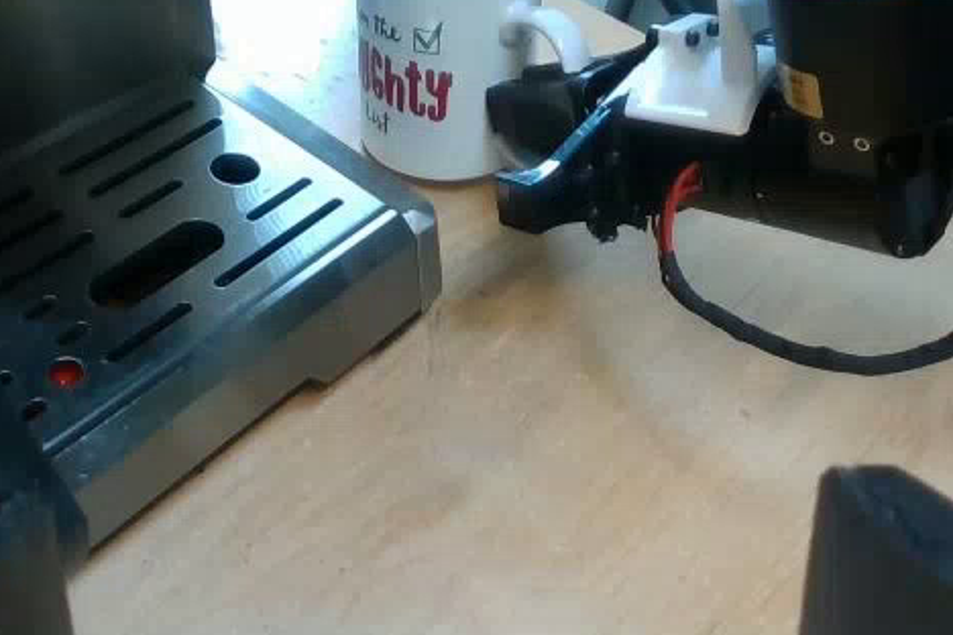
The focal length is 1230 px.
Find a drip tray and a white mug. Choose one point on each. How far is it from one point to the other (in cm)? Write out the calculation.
Drip tray: at (178, 261), depth ≈ 43.6 cm
White mug: at (455, 1), depth ≈ 48.8 cm
Difference across the image ≈ 14.5 cm
Depth difference = 48.8 - 43.6 = 5.2 cm
Straight-line distance = √(difference across the image² + depth difference²) = √(14.5² + 5.2²) = 15.4 cm
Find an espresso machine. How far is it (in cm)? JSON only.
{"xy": [43, 251], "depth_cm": 42.0}
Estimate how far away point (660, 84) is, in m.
0.424
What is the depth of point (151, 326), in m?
0.404
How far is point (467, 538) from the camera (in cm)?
43.1
